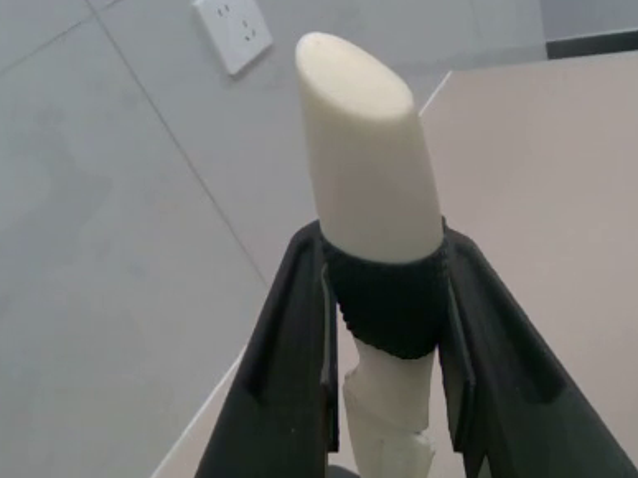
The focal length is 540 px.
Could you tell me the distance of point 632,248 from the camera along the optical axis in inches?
22.37

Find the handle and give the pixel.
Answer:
(370, 147)

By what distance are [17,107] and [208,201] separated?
8.51 inches

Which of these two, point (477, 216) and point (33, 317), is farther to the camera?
point (477, 216)

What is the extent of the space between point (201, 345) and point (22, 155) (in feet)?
0.924

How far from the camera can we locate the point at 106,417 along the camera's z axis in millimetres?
550

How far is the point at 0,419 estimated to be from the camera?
18.59 inches

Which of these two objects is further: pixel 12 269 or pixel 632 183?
pixel 632 183

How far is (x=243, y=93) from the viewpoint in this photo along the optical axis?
25.79 inches

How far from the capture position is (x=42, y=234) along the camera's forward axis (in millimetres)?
490

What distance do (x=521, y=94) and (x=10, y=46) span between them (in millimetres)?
753

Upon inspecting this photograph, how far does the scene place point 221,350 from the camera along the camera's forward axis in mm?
662

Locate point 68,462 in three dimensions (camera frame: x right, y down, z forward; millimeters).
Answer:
(-243, 218, 520)

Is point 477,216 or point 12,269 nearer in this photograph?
point 12,269

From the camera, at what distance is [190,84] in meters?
0.597

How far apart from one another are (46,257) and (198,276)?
172 millimetres

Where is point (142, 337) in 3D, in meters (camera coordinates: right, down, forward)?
(-0.186, 0.105, 0.575)

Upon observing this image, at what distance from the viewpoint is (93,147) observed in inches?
20.54
